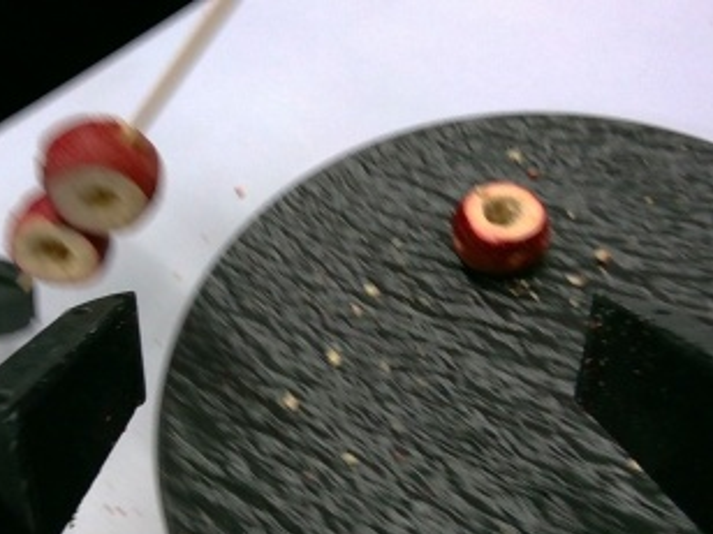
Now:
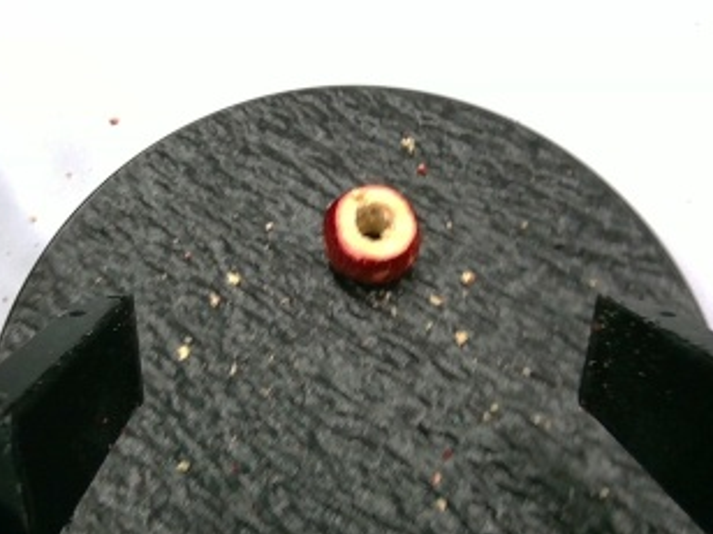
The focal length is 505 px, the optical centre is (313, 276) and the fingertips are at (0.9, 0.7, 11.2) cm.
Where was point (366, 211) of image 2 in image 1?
[492, 206]
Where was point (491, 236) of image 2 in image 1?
[620, 218]
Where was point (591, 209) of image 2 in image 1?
out of view
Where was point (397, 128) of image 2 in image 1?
[507, 144]
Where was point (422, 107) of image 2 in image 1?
[529, 124]
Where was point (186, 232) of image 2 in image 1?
[325, 253]
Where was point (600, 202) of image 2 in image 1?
out of view
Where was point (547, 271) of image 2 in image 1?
[684, 243]
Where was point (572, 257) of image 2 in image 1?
[709, 227]
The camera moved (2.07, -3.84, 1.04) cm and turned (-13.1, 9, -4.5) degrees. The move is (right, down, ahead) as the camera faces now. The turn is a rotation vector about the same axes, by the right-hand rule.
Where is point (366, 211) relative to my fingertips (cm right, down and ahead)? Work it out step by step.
In image 1: (492, 206)
Lens distortion: small
Without the rotation = (492, 206) rotated by (13.1, -9, 4.5) degrees = (423, 100)
Disparity in y = 100 - 211 = -111 px
Pixels from centre = 100 - 276 = -176 px
Depth = (focal length * move down - pixels from centre * move ahead) / disparity = (505 * (-3.84) - (-176) * 1.04) / (-111) = (-1939.2 - (-183.04)) / (-111) = -1756.16 / (-111) = 15.8 cm
Right of the camera = (x - centre x) * depth / focal length = (366 - 313) * 15.8 / 505 = 1.7 cm
Down from the camera = (y - centre y) * depth / focal length = (211 - 276) * 15.8 / 505 = -2.0 cm
From the fingertips = (right, down, depth) - fingertips = (1.7, -2.0, 15.8) - (0.9, 0.7, 11.2) = (0.8, -2.7, 4.6) cm
Between the fingers? no
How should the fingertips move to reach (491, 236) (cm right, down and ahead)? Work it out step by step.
In image 1: (620, 218)
Lens distortion: small
Without the rotation = (620, 218) rotated by (13.1, -9, 4.5) degrees = (539, 126)
Disparity in y = 126 - 236 = -110 px
Pixels from centre = 126 - 276 = -150 px
Depth = (focal length * move down - pixels from centre * move ahead) / disparity = (505 * (-3.84) - (-150) * 1.04) / (-110) = (-1939.2 - (-156)) / (-110) = -1783.2 / (-110) = 16.2 cm
Right of the camera = (x - centre x) * depth / focal length = (491 - 313) * 16.2 / 505 = 5.7 cm
Down from the camera = (y - centre y) * depth / focal length = (236 - 276) * 16.2 / 505 = -1.3 cm
From the fingertips = (right, down, depth) - fingertips = (5.7, -1.3, 16.2) - (0.9, 0.7, 11.2) = (4.8, -2.0, 5.0) cm
Between the fingers? no
